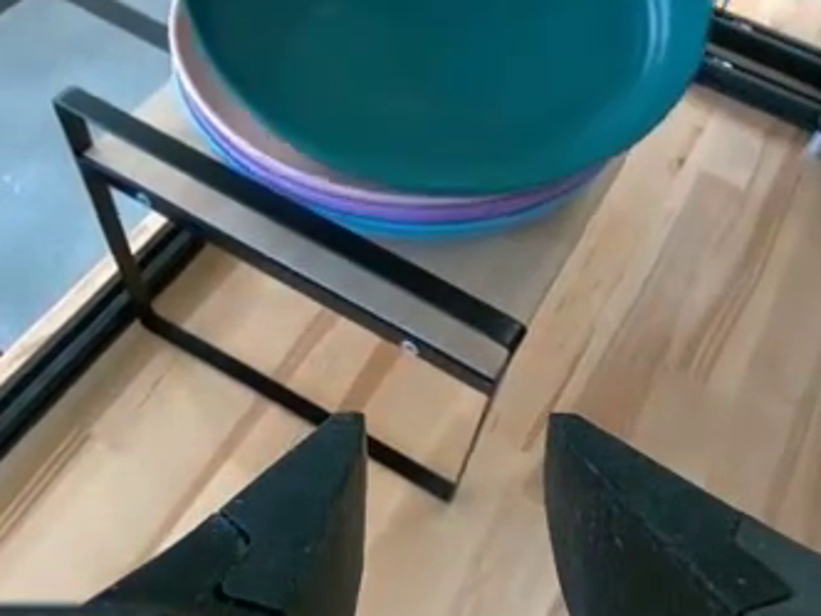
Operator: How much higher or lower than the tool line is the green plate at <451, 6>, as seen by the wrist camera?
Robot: 6.1 cm up
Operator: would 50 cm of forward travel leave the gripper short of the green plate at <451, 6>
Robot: no
